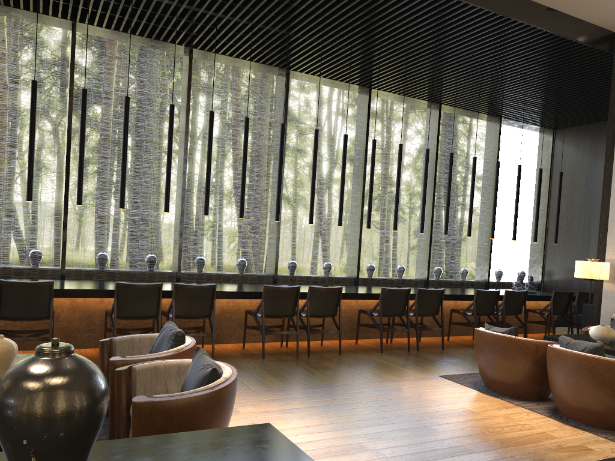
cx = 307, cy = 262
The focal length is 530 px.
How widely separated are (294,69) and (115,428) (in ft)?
20.8

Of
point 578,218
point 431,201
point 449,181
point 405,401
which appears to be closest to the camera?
point 405,401

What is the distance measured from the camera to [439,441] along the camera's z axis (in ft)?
12.3

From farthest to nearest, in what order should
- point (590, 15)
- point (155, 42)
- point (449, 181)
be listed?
point (449, 181) > point (155, 42) > point (590, 15)

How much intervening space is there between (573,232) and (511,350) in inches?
260

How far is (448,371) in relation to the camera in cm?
593

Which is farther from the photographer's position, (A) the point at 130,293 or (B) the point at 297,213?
(B) the point at 297,213

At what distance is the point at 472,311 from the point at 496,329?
2549 millimetres

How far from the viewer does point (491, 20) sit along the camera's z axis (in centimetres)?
600

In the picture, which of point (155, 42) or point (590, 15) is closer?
point (590, 15)

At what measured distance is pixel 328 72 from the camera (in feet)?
26.5

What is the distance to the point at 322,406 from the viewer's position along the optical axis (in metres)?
4.37

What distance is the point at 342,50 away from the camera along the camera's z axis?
7.14 metres

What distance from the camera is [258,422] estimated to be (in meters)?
3.88

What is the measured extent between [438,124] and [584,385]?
20.7 ft

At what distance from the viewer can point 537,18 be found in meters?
5.99

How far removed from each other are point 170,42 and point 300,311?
4105mm

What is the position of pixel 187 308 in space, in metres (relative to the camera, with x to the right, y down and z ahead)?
(-1.27, 0.50, 5.65)

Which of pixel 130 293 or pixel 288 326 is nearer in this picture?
pixel 130 293

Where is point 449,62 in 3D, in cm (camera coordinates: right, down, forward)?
(196, -276, 735)

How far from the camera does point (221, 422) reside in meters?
2.71

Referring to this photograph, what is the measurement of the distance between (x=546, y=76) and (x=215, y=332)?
5.88 meters

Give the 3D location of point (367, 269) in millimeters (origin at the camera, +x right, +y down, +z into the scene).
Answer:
(1031, 125, 9175)
